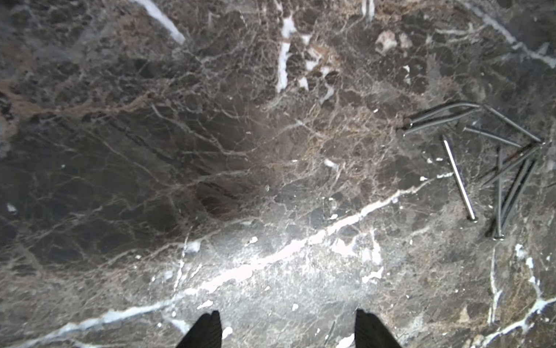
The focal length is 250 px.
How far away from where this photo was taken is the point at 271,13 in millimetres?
140

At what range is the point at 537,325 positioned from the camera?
0.24 m

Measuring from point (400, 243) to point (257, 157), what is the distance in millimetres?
124

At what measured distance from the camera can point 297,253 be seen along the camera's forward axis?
15.8 centimetres

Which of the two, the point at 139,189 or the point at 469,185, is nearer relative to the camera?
the point at 139,189

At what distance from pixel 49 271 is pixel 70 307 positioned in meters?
0.02

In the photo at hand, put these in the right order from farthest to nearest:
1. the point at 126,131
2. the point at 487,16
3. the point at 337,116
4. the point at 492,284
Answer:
1. the point at 492,284
2. the point at 487,16
3. the point at 337,116
4. the point at 126,131

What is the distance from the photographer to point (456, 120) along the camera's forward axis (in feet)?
0.60

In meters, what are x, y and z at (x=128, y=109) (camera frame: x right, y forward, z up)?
(-0.074, 0.127, 0.029)

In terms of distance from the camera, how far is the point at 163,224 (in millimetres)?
136

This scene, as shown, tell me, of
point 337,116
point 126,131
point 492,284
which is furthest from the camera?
point 492,284

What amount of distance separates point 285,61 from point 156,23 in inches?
2.63

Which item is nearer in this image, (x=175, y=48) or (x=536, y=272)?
(x=175, y=48)

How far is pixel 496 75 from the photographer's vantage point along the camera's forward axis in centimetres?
18.8

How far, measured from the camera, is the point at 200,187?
5.48 inches

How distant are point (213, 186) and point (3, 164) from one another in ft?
0.30

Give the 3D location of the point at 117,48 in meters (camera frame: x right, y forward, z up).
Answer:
(-0.076, 0.123, 0.055)

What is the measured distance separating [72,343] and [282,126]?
15.5 centimetres

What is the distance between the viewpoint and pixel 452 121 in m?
0.18

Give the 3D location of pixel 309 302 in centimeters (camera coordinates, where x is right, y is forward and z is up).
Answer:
(2.2, 16.4, -8.2)

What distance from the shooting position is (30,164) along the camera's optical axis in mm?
119

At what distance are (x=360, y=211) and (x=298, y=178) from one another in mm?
51

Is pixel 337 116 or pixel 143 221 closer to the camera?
pixel 143 221
